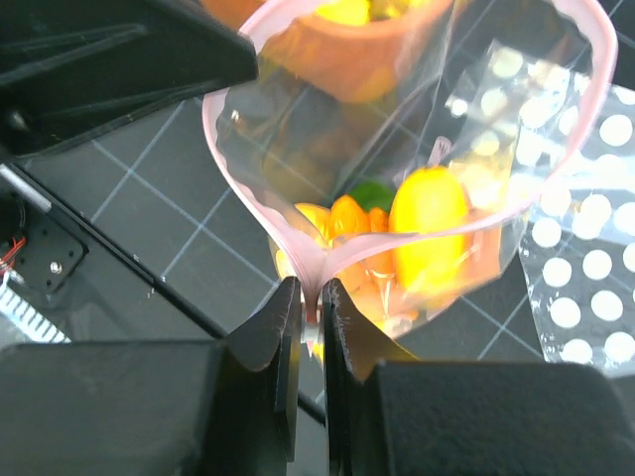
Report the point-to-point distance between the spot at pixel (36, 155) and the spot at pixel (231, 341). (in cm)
Approximately 8.9 cm
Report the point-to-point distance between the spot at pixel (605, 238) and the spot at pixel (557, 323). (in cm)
Approximately 9.9 cm
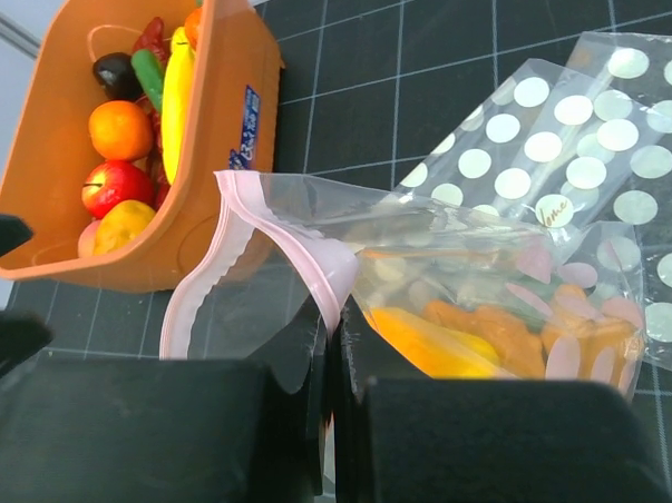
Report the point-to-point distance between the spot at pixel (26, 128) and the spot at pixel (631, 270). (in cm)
Approximately 62.4 cm
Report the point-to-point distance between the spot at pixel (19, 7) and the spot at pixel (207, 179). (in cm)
Approximately 64.2 cm
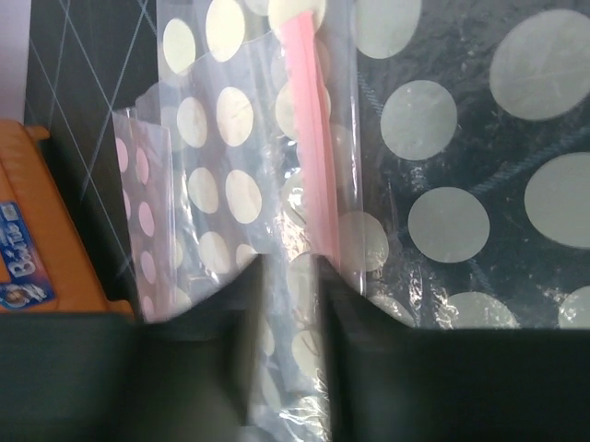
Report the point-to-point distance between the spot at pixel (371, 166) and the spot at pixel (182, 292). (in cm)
Approximately 18.6 cm
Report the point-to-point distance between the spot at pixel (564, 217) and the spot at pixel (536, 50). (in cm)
Approximately 5.1 cm
